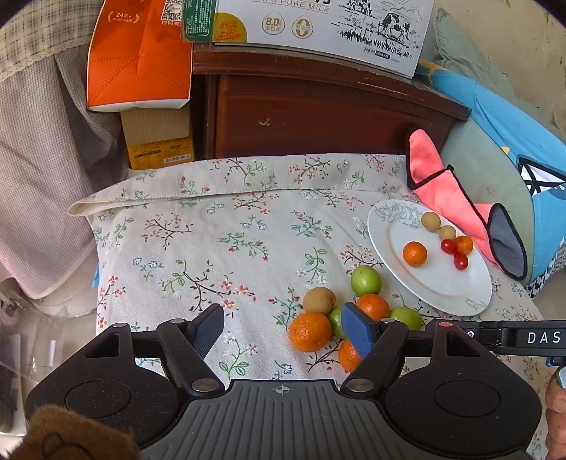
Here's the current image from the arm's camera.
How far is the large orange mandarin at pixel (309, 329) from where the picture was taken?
7.4 in.
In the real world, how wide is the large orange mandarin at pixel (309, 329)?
I'd estimate 1.3 in.
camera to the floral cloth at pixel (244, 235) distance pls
Approximately 11.1 in.
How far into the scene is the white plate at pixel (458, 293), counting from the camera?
It's roughly 10.5 in from the lens.
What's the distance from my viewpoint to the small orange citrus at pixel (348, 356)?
Depth: 7.1 in.
